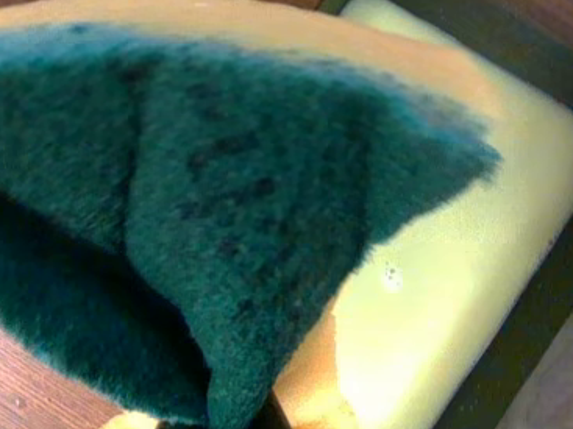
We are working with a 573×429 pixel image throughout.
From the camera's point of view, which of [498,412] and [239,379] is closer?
[239,379]

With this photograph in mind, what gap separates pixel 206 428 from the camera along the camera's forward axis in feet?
0.24

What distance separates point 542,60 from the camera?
0.29m

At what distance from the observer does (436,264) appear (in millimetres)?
301

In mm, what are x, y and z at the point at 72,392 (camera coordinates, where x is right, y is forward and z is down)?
(-126, 284, 105)

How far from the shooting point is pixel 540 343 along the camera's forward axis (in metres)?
0.28

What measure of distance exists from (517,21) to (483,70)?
0.04 m

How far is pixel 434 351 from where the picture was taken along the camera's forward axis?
0.973 feet

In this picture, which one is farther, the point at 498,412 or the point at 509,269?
the point at 509,269

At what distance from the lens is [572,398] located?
11.83 inches

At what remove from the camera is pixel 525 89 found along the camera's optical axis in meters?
0.31

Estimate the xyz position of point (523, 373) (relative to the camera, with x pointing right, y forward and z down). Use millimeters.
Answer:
(121, 273, 82)

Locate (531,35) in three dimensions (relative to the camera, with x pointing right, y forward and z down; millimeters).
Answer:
(126, 280, -93)

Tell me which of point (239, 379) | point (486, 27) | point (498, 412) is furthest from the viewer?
point (486, 27)

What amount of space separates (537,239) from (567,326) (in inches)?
2.04

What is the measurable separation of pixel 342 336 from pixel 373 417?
4.8cm

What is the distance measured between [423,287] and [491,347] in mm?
50

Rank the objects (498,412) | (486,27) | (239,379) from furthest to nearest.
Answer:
(486,27) > (498,412) > (239,379)

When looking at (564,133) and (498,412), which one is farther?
(564,133)

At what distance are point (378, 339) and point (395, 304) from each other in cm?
2.2

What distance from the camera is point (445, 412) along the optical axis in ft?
0.96

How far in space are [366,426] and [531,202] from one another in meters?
0.16

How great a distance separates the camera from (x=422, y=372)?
0.967ft
